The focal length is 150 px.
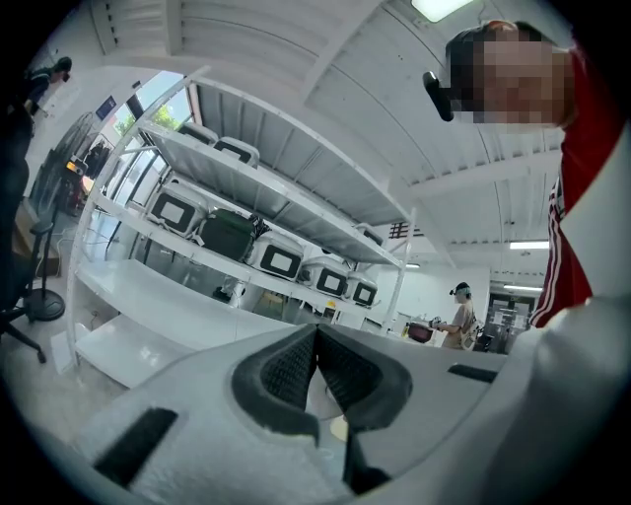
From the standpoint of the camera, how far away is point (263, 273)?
767mm

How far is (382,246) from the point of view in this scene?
1.324 meters

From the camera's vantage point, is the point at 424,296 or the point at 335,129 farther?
the point at 424,296

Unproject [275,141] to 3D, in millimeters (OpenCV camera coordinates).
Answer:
(-281, -791, 913)

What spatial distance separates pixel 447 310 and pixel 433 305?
0.411m

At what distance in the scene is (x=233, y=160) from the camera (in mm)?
565

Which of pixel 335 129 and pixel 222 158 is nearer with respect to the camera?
pixel 222 158

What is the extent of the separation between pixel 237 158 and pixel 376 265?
4.971 feet

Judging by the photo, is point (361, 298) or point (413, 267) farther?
point (413, 267)

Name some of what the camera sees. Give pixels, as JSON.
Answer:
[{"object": "distant person", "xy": [461, 319]}]

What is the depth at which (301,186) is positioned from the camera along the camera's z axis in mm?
1363

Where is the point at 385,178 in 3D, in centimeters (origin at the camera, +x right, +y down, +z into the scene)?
(97.8, -101.1, 182.5)

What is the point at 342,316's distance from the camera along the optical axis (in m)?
1.483

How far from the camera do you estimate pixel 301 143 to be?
34.16 inches

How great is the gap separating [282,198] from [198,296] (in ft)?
3.104

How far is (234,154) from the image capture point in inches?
27.87

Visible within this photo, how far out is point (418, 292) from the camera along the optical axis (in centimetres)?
384.5

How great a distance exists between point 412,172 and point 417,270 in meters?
3.510
